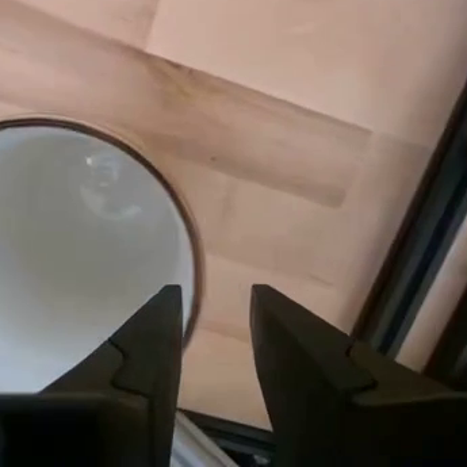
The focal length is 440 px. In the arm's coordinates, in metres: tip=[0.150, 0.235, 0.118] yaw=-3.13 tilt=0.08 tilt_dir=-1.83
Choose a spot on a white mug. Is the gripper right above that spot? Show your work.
White mug: pixel (46, 196)
Spot straight below the gripper: (195, 197)
Offset right in the image ≈ -0.074 m
Offset up in the image ≈ 0.002 m
Image right, in the arm's axes = (cos(yaw), sin(yaw)) = (cos(-3.13), sin(-3.13)) = (-1.000, -0.012)
Image up, in the arm's axes = (-sin(yaw), cos(yaw)) = (0.012, -1.000)
Move = offset right × image right + offset up × image up = -0.074 × (-1.000, -0.012) + 0.002 × (0.012, -1.000) = (0.074, -0.001) m
Target = tip + move = (0.150, 0.235) + (0.074, -0.001) = (0.224, 0.234) m
Distance to move = √(0.074² + (-0.001)²) = 0.074 m
Lined up (within 0.02 m)? 0.074 ≥ 0.02, so no
